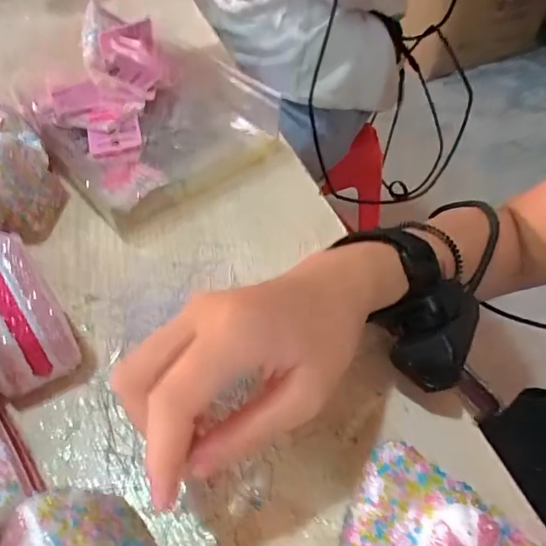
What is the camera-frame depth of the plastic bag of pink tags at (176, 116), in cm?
43.5
